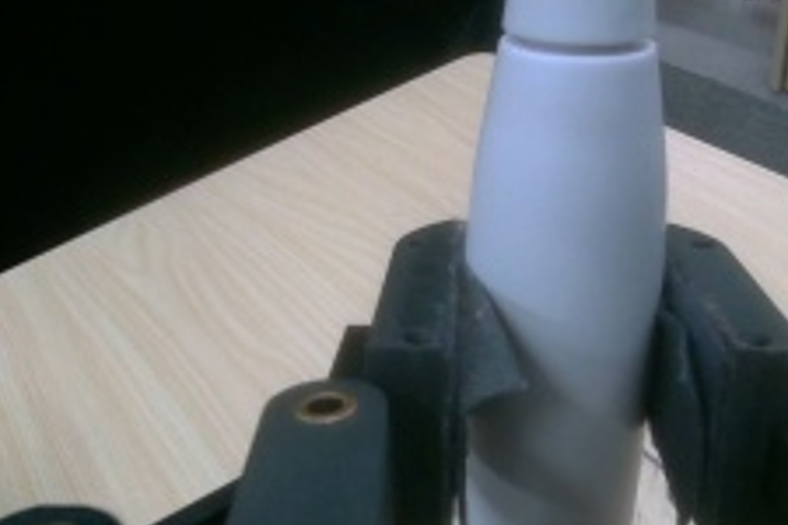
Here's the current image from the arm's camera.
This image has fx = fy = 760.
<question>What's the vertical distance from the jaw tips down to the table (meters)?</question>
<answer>about 0.238 metres</answer>
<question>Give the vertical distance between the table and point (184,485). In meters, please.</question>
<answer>about 0.000 metres</answer>
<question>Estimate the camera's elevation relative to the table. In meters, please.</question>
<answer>about 0.315 metres</answer>
